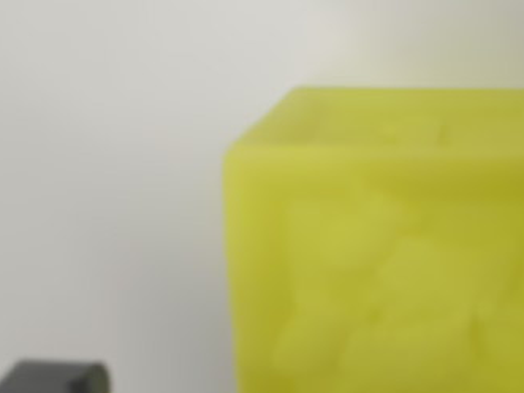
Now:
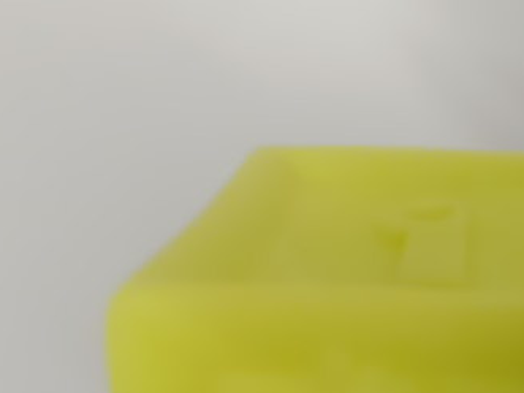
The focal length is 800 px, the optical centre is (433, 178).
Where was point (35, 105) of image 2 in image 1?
out of view
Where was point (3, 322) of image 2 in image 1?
out of view
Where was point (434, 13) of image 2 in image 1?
[422, 47]
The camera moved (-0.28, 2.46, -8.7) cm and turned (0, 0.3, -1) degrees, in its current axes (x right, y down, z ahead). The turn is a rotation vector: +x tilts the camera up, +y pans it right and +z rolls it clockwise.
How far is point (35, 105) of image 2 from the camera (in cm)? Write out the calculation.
In image 1: out of view, so can't triangulate
Estimated depth ~ 25.4 cm
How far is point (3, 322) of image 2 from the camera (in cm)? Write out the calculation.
In image 1: out of view, so can't triangulate
Estimated depth ~ 27.5 cm
